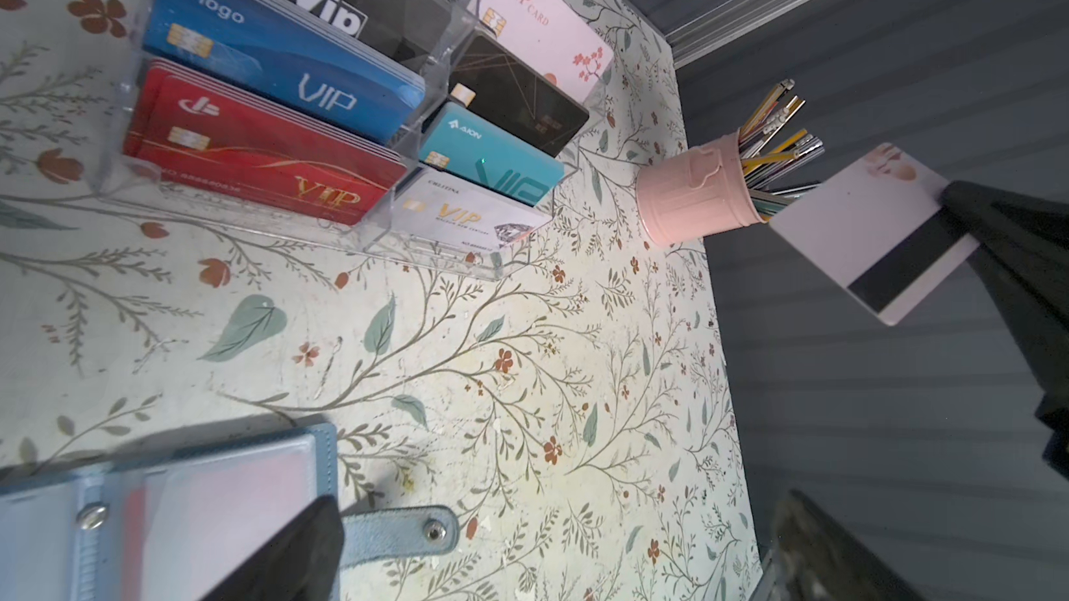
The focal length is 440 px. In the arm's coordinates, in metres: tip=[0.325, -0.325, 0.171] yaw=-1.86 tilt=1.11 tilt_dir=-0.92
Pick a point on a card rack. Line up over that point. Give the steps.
Card rack: at (310, 100)
Spot straight below the gripper: (289, 482)
Error right in the image: about -0.031 m (as if seen from straight overhead; perspective puts the point's pixel right of the landing spot)
Error up in the image: about 0.136 m
Image right, in the arm's axes = (cos(yaw), sin(yaw)) = (cos(-1.86), sin(-1.86)) = (-0.285, -0.958)
Image up, in the arm's axes = (-sin(yaw), cos(yaw)) = (0.958, -0.285)
Move = error right * image right + error up * image up = -0.031 * (-0.285, -0.958) + 0.136 * (0.958, -0.285) = (0.139, -0.009) m
New position = tip + move = (0.325, -0.325) + (0.139, -0.009) = (0.464, -0.334) m
Distance to move = sqrt(0.139^2 + (-0.009)^2) = 0.139 m
Lined up to begin with (within 0.02 m)? 0.139 >= 0.02, so no
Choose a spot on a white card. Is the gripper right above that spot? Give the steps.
White card: at (870, 235)
Spot straight below the gripper: (289, 482)
Error right in the image: about 0.118 m
Error up in the image: about 0.083 m
Image right, in the arm's axes = (cos(yaw), sin(yaw)) = (cos(-1.86), sin(-1.86)) = (-0.285, -0.958)
Image up, in the arm's axes = (-sin(yaw), cos(yaw)) = (0.958, -0.285)
Move = error right * image right + error up * image up = 0.118 * (-0.285, -0.958) + 0.083 * (0.958, -0.285) = (0.046, -0.137) m
New position = tip + move = (0.325, -0.325) + (0.046, -0.137) = (0.371, -0.462) m
Distance to move = sqrt(0.046^2 + (-0.137)^2) = 0.145 m
Lined up (within 0.02 m)? 0.145 >= 0.02, so no
